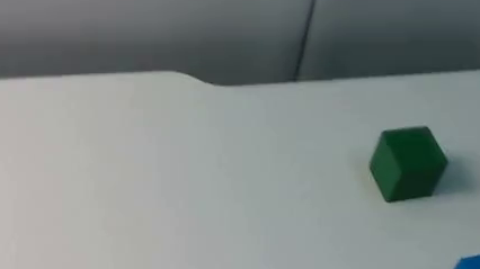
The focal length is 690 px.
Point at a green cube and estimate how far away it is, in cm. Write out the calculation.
Pixel: (408, 163)
Opposite edges: (371, 169), (445, 157)
Span in the image = √((445 − 371)² + (169 − 157)²) = 75 px
Actual span ≈ 7.3 cm
Depth = focal length × actual span ÷ span in the image = 690 × 7.3 ÷ 75 = 67.2 cm
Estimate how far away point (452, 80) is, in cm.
80.1
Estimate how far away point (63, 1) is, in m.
0.68
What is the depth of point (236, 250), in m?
0.58
